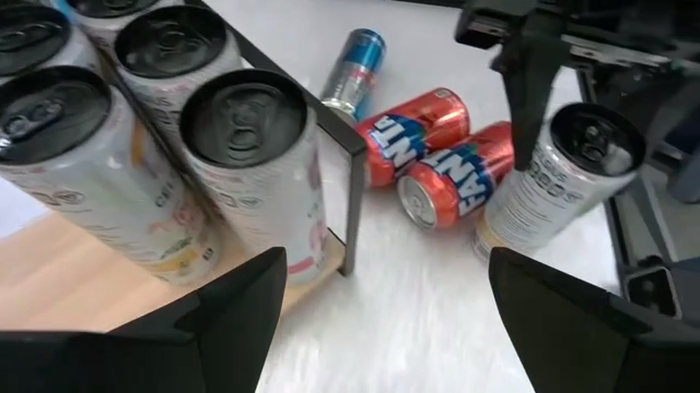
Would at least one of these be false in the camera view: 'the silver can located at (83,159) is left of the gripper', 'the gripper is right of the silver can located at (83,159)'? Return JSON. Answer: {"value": "no"}
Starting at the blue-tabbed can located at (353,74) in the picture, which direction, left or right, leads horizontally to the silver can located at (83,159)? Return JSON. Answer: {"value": "left"}
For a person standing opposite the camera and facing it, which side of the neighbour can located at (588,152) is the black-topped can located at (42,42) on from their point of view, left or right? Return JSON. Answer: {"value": "right"}
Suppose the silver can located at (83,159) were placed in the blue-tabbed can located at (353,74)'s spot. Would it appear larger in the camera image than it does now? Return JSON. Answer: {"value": "no"}
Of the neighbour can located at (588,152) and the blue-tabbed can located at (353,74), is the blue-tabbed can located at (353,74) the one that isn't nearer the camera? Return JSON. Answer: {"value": "yes"}
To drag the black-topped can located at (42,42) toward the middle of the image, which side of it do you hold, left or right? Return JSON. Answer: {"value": "right"}
